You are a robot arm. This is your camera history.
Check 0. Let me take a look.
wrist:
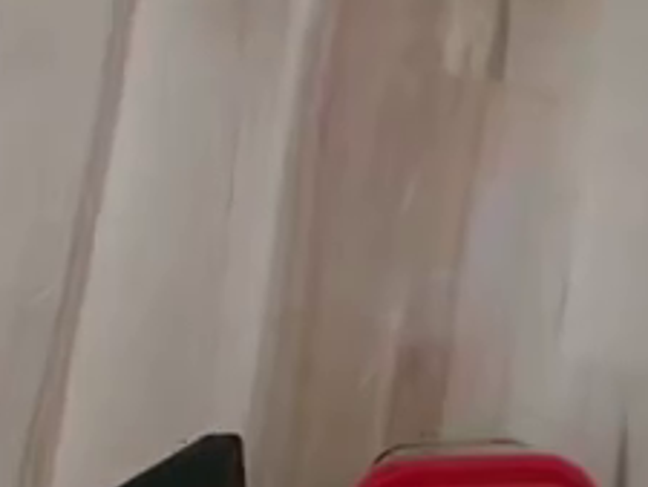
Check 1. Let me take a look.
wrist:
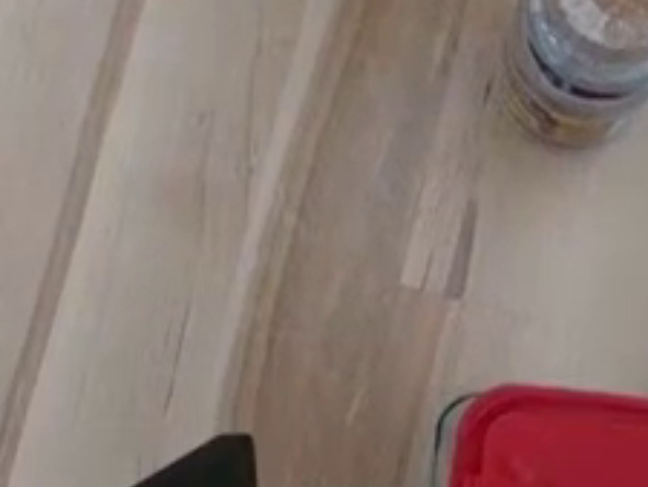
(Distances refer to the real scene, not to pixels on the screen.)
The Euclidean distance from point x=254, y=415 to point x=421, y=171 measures 8.1 centimeters.
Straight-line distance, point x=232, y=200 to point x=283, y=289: 2.9 centimeters.
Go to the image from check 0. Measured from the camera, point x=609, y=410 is 24.6 centimeters away.
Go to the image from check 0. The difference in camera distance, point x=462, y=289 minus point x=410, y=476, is 8.5 centimeters.
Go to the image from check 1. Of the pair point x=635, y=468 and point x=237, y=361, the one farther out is point x=237, y=361.
